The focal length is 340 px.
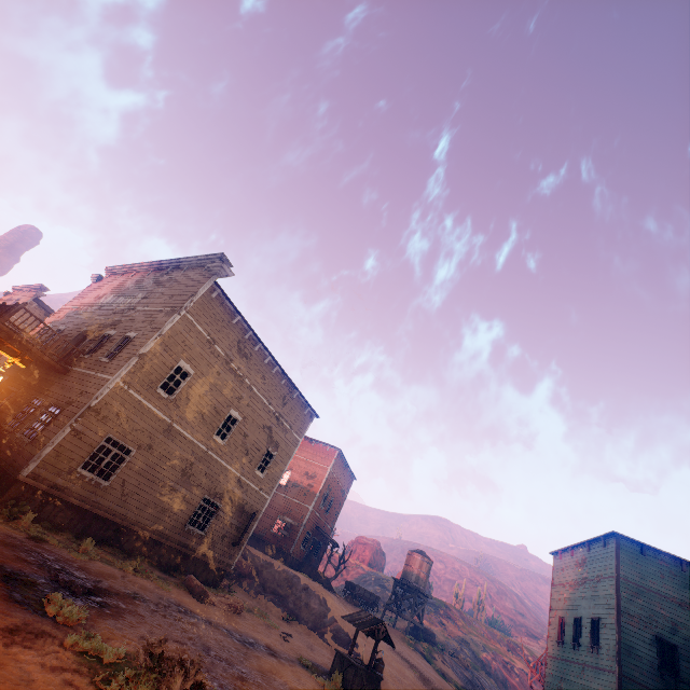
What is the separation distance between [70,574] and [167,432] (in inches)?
275

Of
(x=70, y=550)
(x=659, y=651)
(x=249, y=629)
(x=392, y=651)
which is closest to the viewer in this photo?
(x=70, y=550)

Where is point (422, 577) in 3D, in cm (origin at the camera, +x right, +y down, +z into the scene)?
(721, 2172, 3225)

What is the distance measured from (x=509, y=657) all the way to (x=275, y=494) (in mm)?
33440

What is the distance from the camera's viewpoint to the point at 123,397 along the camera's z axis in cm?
1379

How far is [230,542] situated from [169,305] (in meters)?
13.1

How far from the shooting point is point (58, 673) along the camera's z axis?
4801 millimetres

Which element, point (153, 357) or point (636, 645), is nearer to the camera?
point (153, 357)

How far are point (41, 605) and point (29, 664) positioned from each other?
2271 millimetres

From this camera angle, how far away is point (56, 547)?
10227 millimetres

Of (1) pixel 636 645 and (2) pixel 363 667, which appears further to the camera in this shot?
(1) pixel 636 645

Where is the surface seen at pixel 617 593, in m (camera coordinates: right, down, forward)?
(13.65, 12.46, 17.30)

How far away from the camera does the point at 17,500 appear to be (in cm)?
1139

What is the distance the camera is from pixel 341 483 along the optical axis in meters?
37.9

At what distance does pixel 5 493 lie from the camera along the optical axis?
11133 mm

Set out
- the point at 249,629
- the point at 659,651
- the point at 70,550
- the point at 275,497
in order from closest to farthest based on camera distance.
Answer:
the point at 70,550 < the point at 249,629 < the point at 659,651 < the point at 275,497

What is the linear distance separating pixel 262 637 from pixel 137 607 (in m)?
6.37

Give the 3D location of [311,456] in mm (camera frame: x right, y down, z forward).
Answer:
(-3522, 11573, 35781)

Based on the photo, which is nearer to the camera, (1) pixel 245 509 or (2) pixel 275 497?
(1) pixel 245 509

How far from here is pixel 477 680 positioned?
99.9ft

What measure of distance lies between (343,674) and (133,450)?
11.8m

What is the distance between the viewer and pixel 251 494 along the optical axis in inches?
784

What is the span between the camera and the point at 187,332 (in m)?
15.9
